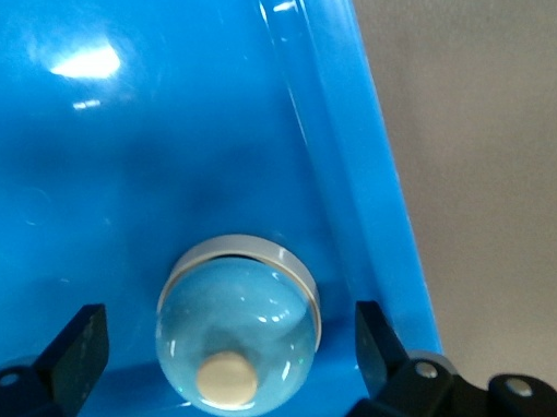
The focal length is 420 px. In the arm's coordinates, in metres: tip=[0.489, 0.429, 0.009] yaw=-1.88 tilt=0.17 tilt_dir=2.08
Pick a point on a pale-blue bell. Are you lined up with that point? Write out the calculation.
Pale-blue bell: at (237, 335)
Spot straight below the gripper: (231, 310)
Gap right in the image ≈ 0.007 m
Gap up in the image ≈ 0.010 m (as if seen from straight overhead; perspective puts the point's pixel below the landing spot)
Image right, in the arm's axes = (cos(yaw), sin(yaw)) = (cos(-1.88), sin(-1.88)) = (-0.304, -0.953)
Image up, in the arm's axes = (-sin(yaw), cos(yaw)) = (0.953, -0.304)
Move = gap right × image right + gap up × image up = 0.007 × (-0.304, -0.953) + 0.010 × (0.953, -0.304) = (0.007, -0.010) m
Goal = tip + move = (0.489, 0.429) + (0.007, -0.010) = (0.496, 0.419) m
Distance to move = √(0.007² + (-0.010)²) = 0.012 m
Lined up (within 0.02 m)? 0.012 < 0.02, so yes
